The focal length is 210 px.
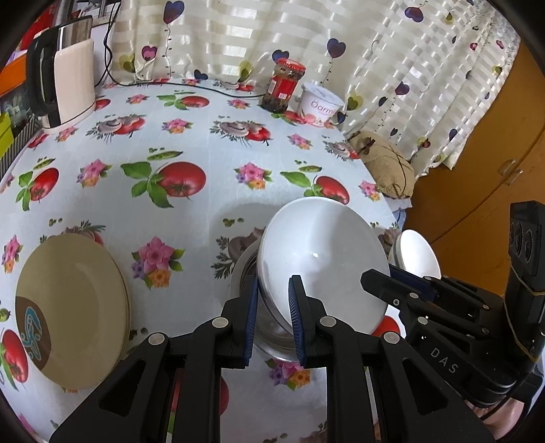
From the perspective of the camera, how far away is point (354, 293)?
6.36 inches

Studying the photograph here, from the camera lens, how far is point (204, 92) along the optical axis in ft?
1.375

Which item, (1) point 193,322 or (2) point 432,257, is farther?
(2) point 432,257

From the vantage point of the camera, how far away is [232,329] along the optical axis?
7.7 cm

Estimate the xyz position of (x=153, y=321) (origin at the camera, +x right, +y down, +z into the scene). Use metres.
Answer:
(-0.110, 0.086, 0.161)

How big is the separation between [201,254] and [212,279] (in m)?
0.030

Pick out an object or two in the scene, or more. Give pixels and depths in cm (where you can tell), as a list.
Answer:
- large white bowl [324, 259]: 18.1 cm
- cream electric kettle [73, 73]
- round table [211, 191]: 26.2 cm

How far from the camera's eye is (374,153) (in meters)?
0.607

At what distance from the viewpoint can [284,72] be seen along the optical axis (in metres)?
0.357

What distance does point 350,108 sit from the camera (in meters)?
0.596

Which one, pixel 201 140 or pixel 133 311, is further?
pixel 201 140

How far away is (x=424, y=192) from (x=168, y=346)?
1.120 metres

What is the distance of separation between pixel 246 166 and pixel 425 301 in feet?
0.934

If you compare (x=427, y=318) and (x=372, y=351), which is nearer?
(x=372, y=351)

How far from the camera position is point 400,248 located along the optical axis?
0.783ft

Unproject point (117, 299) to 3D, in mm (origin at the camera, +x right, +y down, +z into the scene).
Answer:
(-129, 59, 133)

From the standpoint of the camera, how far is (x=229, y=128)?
35.2 centimetres
